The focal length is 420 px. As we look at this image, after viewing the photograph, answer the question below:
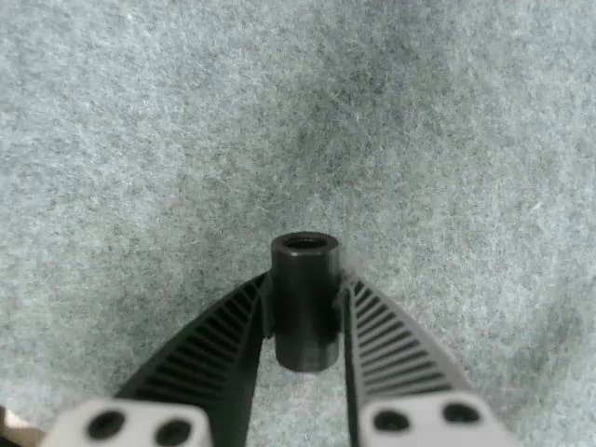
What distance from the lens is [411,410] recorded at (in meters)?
0.071

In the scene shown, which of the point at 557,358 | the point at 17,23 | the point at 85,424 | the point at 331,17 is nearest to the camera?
the point at 85,424

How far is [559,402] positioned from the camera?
0.236 meters

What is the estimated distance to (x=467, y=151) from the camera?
214mm

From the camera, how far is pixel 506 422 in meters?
0.226

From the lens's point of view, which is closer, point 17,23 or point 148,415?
point 148,415

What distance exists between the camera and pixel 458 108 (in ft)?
0.693

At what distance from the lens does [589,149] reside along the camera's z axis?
0.773ft

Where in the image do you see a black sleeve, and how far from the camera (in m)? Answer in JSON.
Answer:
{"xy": [304, 308], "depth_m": 0.121}

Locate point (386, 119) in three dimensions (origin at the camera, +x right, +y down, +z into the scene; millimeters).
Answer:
(42, -50, 201)

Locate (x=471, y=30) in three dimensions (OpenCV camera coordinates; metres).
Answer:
(0.087, -0.097, 0.211)

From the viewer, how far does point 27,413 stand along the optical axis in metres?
0.164

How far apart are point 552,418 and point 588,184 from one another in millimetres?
133

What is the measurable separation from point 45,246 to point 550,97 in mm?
254

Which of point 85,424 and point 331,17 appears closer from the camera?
point 85,424

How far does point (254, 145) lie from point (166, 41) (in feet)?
0.180

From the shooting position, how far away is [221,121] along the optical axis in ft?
0.591

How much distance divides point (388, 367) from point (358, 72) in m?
0.148
